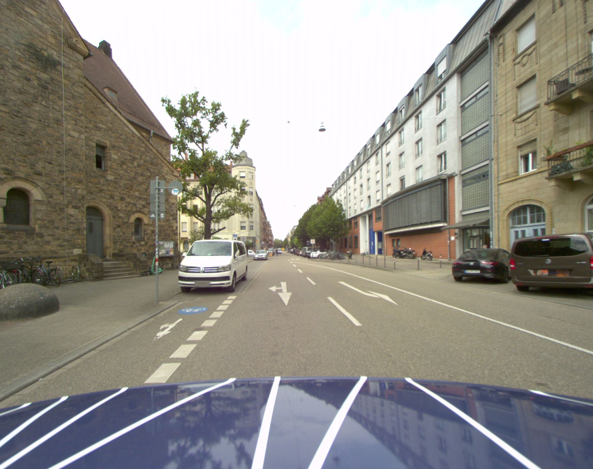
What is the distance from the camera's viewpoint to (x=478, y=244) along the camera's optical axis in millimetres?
19931

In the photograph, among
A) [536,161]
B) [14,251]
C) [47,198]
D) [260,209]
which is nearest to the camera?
[14,251]

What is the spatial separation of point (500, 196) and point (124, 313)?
21804 mm

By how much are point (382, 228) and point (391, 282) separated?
84.4ft

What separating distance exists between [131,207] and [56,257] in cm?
510

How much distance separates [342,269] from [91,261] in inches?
636

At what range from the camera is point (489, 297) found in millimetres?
8888

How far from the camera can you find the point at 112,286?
9.98m

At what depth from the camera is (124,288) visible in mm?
9584

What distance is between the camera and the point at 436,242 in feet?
80.7

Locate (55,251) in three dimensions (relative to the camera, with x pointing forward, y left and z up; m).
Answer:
(9.98, 10.18, -0.71)

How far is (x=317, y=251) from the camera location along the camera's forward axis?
40.2 m

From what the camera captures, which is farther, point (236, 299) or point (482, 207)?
point (482, 207)

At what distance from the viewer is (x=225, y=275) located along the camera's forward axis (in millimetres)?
8355

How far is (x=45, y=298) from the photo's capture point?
554 centimetres

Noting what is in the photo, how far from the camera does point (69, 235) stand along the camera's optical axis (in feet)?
34.4

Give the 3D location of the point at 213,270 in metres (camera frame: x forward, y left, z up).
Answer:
(8.08, 2.74, -1.19)

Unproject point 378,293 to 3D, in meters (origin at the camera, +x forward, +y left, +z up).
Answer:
(9.52, -2.99, -2.19)

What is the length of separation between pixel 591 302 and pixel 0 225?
63.6 feet

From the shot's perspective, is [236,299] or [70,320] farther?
[236,299]

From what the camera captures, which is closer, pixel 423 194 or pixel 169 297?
pixel 169 297

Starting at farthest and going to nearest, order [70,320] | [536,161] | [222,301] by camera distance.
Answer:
[536,161]
[222,301]
[70,320]

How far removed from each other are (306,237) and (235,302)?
68818 mm
